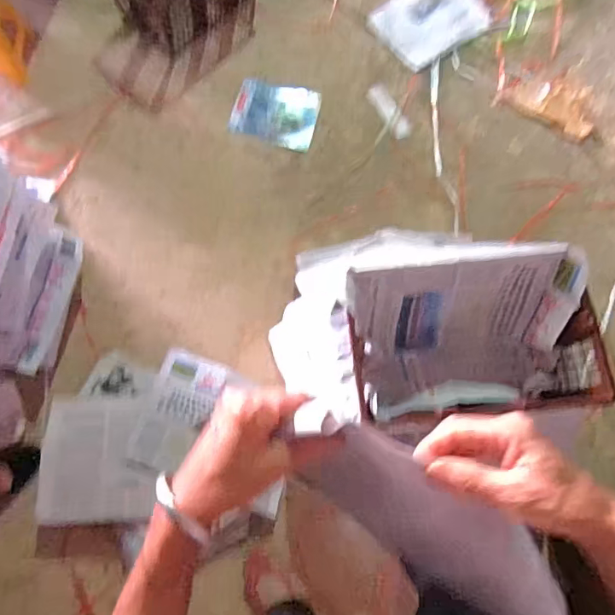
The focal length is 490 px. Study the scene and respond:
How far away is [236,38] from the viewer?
1597mm

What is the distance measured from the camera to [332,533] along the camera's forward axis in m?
1.192

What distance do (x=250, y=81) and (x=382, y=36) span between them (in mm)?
483

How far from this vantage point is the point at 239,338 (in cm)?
126.6

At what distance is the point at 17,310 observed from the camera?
112.1cm

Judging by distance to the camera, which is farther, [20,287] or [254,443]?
[20,287]

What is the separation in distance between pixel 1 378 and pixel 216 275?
57.8 cm

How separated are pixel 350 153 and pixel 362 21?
49.7 centimetres

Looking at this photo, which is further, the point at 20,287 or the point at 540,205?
the point at 540,205

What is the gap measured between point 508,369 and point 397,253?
340mm

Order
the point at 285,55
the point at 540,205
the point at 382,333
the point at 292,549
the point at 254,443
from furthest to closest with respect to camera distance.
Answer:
the point at 285,55, the point at 540,205, the point at 292,549, the point at 382,333, the point at 254,443

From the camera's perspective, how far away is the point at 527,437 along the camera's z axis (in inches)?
13.32

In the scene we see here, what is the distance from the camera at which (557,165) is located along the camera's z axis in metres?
1.541

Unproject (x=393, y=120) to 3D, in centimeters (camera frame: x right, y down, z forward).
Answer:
(26.2, -57.5, 151.5)

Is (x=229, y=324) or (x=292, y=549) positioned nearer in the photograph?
(x=292, y=549)

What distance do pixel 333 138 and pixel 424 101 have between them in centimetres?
31.2

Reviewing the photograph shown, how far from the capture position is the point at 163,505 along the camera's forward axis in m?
0.323

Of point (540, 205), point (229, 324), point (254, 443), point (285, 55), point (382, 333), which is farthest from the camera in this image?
point (285, 55)

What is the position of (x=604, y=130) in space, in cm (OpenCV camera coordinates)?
(94.7, -56.9, 160.2)

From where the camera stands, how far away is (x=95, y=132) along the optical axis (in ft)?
4.765

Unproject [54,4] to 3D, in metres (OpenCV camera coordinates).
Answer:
(-0.795, -0.949, 1.503)

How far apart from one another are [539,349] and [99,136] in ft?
4.333

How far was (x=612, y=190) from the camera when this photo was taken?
4.967 ft
